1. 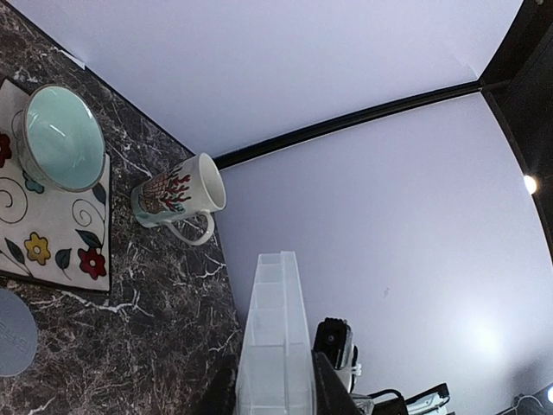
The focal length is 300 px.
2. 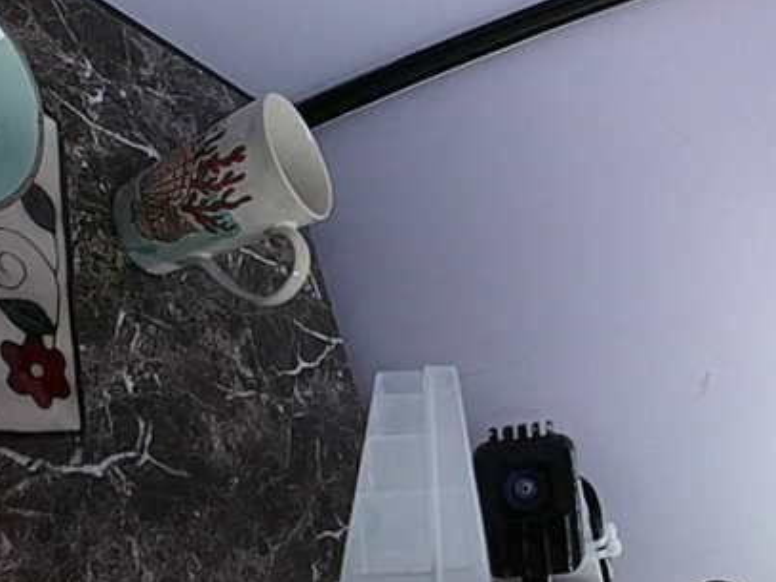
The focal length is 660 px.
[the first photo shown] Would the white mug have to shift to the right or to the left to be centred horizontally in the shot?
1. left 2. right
2

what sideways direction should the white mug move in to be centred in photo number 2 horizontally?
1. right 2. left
1

